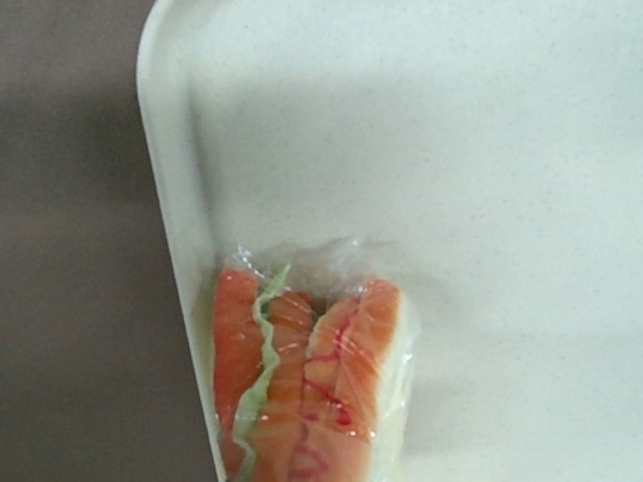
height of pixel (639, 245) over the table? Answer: 0.0 centimeters.
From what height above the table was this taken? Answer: 17.5 centimeters.
